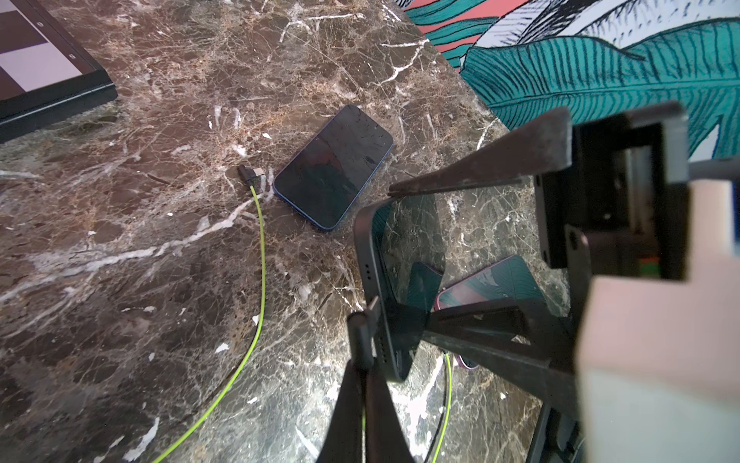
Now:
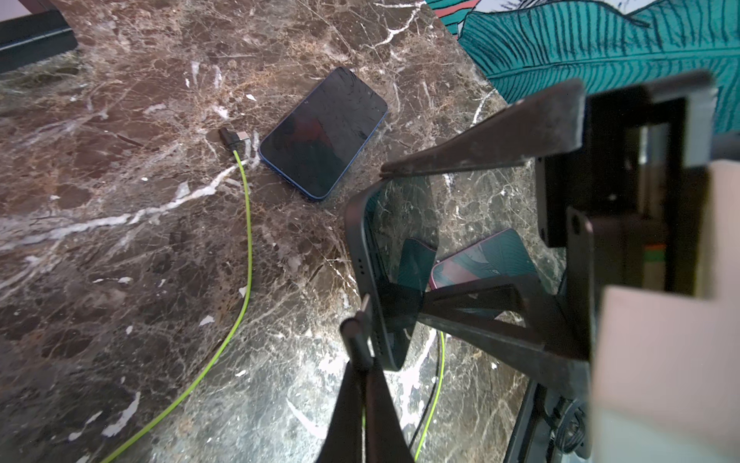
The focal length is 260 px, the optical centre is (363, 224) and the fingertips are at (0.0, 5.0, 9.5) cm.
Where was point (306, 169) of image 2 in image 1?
[316, 200]
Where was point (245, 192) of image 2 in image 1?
[260, 224]
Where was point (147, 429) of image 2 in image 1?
[165, 454]
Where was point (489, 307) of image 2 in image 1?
[494, 329]
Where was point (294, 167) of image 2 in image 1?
[305, 199]
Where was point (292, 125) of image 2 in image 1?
[304, 160]
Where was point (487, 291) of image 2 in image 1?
[493, 312]
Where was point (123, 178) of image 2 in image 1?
[151, 214]
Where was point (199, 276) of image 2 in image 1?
[216, 305]
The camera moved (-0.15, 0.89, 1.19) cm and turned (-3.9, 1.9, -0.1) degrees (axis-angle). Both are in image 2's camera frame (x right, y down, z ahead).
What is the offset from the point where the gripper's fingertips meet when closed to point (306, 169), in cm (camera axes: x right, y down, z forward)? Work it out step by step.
Same point in image 1: (316, 200)
Lens distortion: small, but non-square pixels can throw off triangulation
Estimated depth ≈ 23.2 cm
Right of the camera ≈ -5.1 cm
Down from the camera ≈ -4.6 cm
Offset = (right, down, depth) - fingertips = (-5.1, -4.6, 23.2) - (0.0, 5.0, 9.5) = (-5.1, -9.6, 13.7) cm
Between the fingers? no
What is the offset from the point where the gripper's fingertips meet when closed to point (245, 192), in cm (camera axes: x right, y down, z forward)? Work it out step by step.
Same point in image 1: (260, 224)
Lens distortion: small, but non-square pixels can throw off triangulation
Estimated depth ≈ 20.1 cm
Right of the camera ≈ -9.1 cm
Down from the camera ≈ -2.3 cm
Offset = (right, down, depth) - fingertips = (-9.1, -2.3, 20.1) - (0.0, 5.0, 9.5) = (-9.1, -7.3, 10.6) cm
Between the fingers? no
